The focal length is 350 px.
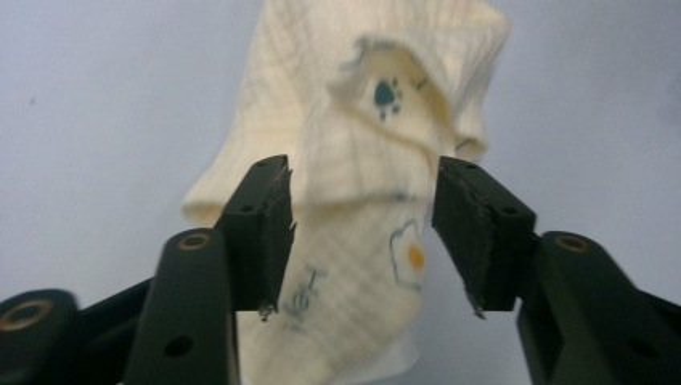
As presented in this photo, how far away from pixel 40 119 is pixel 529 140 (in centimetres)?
24.9

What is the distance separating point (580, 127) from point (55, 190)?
0.873 feet

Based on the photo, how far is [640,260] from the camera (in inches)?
6.61

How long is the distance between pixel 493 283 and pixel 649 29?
0.684 ft

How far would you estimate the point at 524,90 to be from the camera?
18.0 cm

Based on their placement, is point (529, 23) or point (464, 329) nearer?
point (464, 329)

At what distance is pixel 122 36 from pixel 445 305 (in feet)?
0.71

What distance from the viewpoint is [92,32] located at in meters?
0.18

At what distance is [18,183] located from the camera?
17.1 cm

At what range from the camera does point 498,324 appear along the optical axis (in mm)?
162

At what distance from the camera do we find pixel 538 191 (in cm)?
17.2

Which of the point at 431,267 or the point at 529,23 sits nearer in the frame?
the point at 431,267

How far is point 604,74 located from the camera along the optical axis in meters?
0.18

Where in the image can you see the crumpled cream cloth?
[354,183]

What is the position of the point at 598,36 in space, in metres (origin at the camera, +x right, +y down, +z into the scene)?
(0.138, -0.084, 0.186)

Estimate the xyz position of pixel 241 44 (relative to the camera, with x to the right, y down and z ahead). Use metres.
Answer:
(-0.052, -0.079, 0.184)

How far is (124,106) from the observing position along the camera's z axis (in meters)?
0.18
